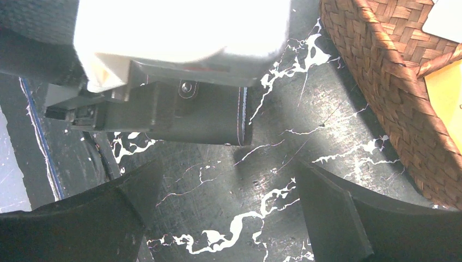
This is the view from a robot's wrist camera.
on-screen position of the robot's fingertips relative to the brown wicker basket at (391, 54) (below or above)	below
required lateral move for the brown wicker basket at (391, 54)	right
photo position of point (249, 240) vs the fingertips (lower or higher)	lower
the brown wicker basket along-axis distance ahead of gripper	1.0 inches
